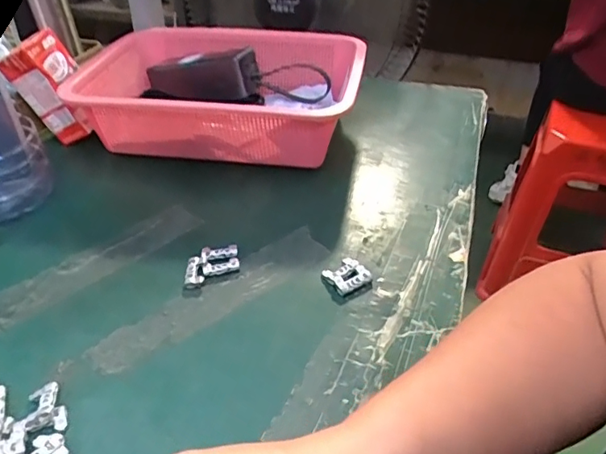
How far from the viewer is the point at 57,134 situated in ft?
1.882

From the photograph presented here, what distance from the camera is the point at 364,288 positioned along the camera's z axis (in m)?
0.405

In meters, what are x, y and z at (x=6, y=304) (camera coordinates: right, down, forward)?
(-0.229, 0.060, 0.397)

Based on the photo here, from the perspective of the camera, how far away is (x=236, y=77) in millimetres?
574

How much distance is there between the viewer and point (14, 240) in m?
0.456

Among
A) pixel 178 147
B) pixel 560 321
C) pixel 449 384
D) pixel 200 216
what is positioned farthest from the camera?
pixel 178 147

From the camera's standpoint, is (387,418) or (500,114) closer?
(387,418)

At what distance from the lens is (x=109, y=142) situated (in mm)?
549

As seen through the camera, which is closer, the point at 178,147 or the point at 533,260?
the point at 178,147

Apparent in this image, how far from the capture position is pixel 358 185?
0.528 metres

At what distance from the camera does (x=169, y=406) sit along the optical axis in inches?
13.01

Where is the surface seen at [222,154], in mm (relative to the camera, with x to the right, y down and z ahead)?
(-83, -75, 535)

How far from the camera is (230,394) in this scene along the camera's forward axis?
13.25 inches

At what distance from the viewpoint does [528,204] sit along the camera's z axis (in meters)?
1.296

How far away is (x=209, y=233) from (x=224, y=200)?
55 millimetres

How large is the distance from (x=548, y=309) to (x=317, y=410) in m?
0.150

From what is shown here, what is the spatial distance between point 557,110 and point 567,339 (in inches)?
41.47

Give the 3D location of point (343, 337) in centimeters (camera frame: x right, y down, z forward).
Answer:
(2.9, 7.9, 36.9)

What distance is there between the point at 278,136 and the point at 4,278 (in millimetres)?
266

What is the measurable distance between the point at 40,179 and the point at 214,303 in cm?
24.3

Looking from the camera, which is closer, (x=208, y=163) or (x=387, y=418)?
(x=387, y=418)

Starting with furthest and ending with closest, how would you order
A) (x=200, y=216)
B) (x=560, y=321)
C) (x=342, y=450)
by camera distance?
(x=200, y=216) > (x=560, y=321) > (x=342, y=450)

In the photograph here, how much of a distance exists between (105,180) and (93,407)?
278mm
